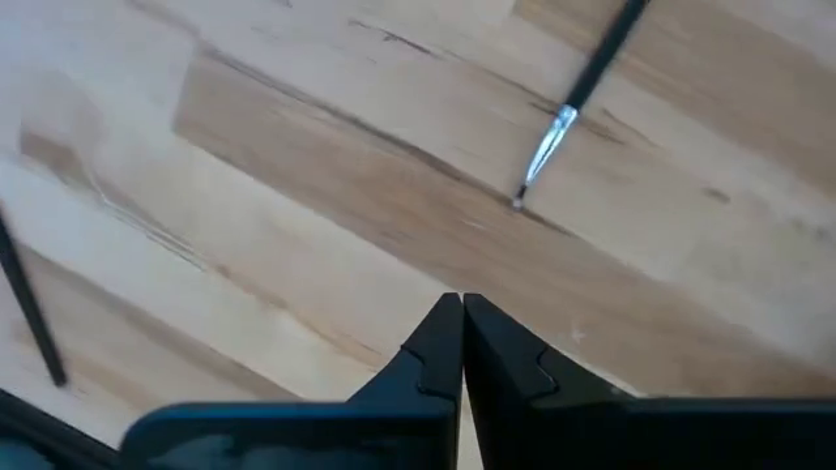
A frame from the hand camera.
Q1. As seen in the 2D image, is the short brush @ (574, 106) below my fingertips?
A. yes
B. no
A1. B.

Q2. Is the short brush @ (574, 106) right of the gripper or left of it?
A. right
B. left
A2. A.

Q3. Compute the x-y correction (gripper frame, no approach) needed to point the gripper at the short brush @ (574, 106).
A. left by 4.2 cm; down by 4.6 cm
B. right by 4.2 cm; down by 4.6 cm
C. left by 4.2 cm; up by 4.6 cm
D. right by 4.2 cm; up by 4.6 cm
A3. D.

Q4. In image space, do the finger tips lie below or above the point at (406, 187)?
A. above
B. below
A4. B.

